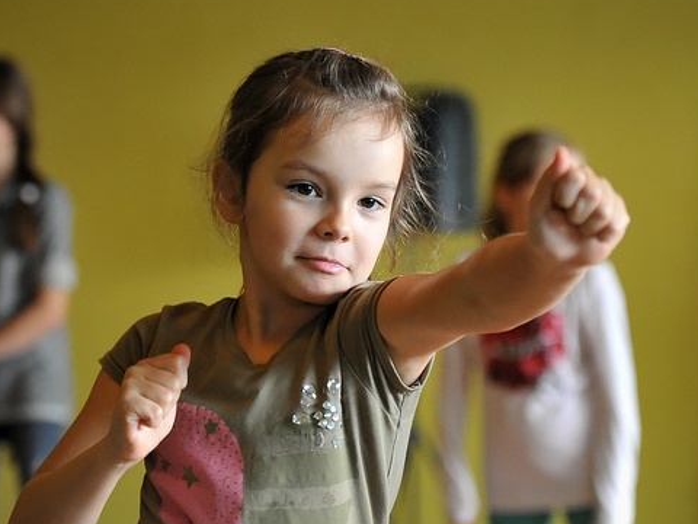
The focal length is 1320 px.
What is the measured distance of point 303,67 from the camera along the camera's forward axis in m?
1.11

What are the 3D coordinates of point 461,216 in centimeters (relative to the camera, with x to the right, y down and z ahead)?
(35, -14, 413)

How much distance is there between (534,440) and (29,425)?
3.31 ft

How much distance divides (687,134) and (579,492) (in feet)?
6.32

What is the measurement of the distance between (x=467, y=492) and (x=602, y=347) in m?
0.43

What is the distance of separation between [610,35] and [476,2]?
0.44 m

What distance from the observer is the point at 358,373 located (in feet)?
3.47

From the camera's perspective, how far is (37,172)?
9.02 ft

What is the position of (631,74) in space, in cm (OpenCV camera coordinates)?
(88, -58, 408)

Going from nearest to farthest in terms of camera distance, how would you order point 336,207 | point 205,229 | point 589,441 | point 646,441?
point 336,207 < point 205,229 < point 589,441 < point 646,441

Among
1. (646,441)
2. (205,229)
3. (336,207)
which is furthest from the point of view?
(646,441)

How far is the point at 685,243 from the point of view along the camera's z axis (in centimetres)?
404

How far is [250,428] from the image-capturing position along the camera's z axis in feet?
3.49

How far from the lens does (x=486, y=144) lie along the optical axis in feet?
13.7

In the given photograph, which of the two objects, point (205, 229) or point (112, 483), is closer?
point (112, 483)

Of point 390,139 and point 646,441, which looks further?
point 646,441

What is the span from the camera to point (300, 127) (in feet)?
3.53

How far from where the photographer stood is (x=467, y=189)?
13.5 feet

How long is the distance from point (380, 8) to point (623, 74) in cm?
81

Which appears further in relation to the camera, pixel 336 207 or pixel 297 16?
pixel 297 16

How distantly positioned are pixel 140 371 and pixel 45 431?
1721mm

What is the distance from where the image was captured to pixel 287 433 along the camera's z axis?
1.06 metres

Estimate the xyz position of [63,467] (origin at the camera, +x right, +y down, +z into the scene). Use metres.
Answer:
(-0.24, 0.17, 1.10)
